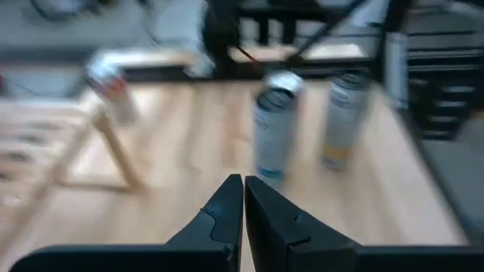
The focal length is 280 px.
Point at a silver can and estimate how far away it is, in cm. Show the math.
Location: (348, 93)
Edge pixels: (327, 117), (361, 121)
Size in pixels = sqrt((361 - 327)^2 + (121 - 117)^2) = 34 px
Actual size ≈ 4.5 cm
Depth = focal length * actual size / size in pixels = 280 * 4.5 / 34 = 37.1 cm
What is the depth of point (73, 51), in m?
3.08
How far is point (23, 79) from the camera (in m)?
2.70
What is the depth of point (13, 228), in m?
0.24
